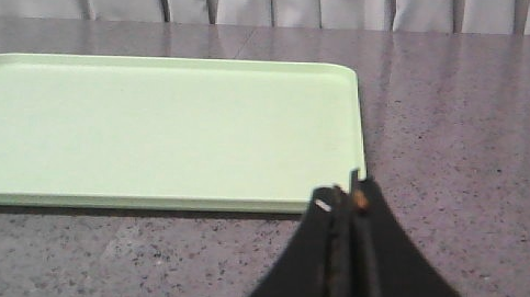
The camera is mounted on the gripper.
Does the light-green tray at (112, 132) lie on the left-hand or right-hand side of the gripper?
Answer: left
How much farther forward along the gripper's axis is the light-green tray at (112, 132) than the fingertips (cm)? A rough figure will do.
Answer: 27
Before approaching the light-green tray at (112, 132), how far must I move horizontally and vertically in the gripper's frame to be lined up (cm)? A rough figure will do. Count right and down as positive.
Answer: (-18, 11)
